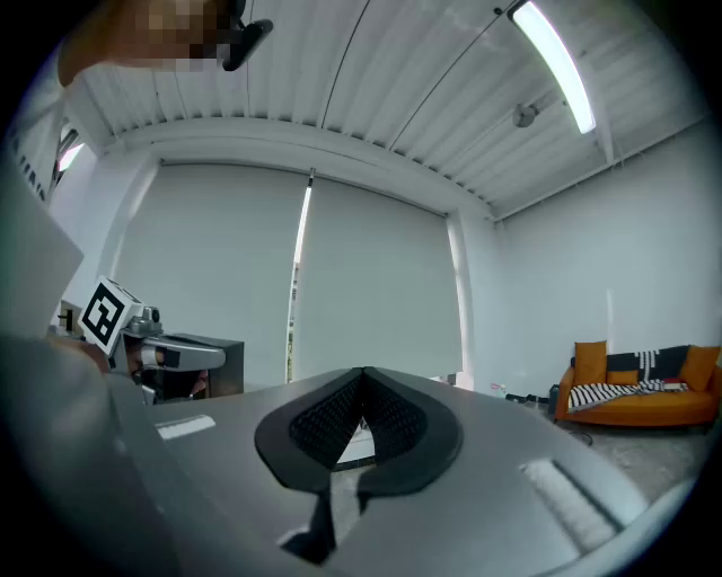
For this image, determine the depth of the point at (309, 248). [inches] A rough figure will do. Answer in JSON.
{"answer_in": 54}
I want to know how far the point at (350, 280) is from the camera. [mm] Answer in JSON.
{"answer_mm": 1444}
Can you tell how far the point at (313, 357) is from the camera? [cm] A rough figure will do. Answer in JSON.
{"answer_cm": 124}
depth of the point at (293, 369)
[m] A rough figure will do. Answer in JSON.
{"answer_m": 1.17}
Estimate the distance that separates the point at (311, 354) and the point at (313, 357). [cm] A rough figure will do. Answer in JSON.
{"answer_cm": 3}
